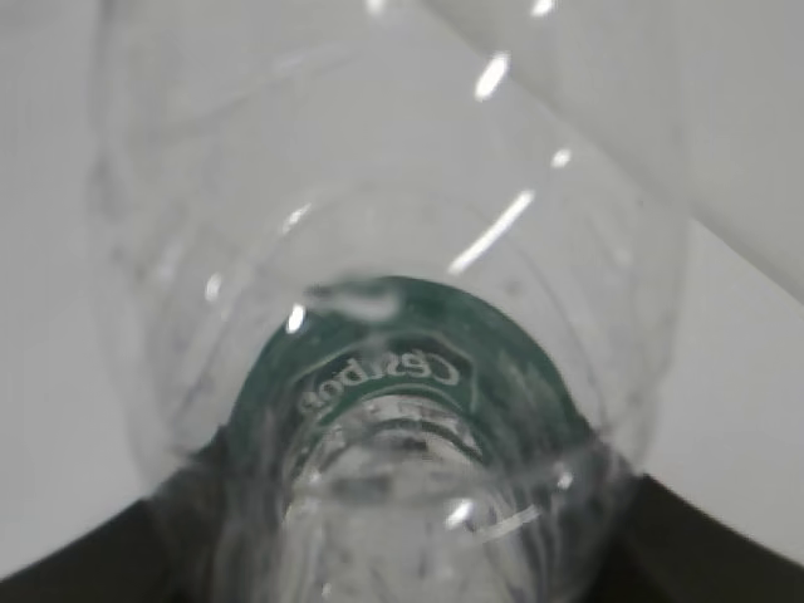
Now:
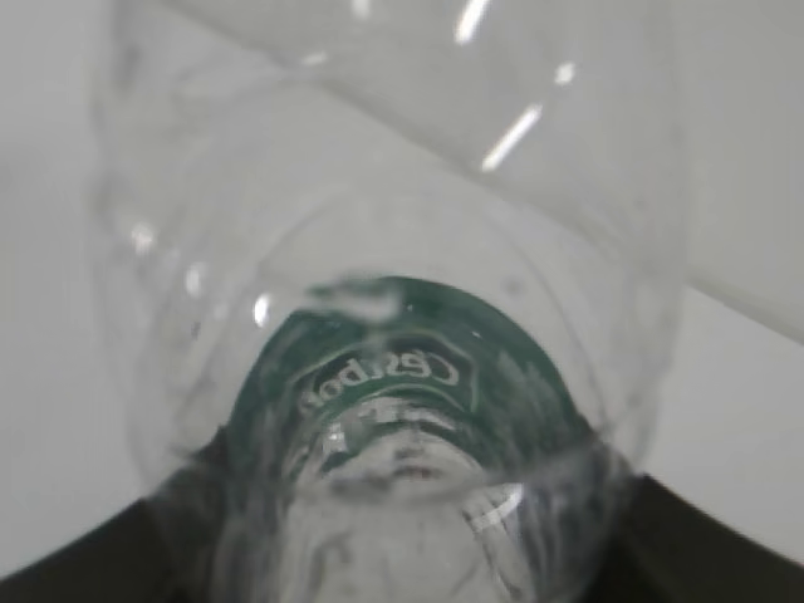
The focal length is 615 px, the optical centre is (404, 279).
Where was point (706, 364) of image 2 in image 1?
[705, 328]
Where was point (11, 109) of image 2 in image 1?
out of view
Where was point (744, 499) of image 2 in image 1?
[714, 456]
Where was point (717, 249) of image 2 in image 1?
[743, 219]
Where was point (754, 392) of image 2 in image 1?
[745, 362]
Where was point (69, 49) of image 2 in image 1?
out of view
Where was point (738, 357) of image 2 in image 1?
[737, 327]
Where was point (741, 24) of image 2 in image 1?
out of view
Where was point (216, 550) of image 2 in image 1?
on the gripper
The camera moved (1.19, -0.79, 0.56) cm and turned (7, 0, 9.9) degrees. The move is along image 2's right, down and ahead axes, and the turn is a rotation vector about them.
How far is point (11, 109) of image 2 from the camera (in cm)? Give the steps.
In image 1: out of view, so can't triangulate
Estimated depth ≈ 40.3 cm
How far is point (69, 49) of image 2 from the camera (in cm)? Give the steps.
In image 1: out of view, so can't triangulate
Estimated depth ≈ 46.2 cm
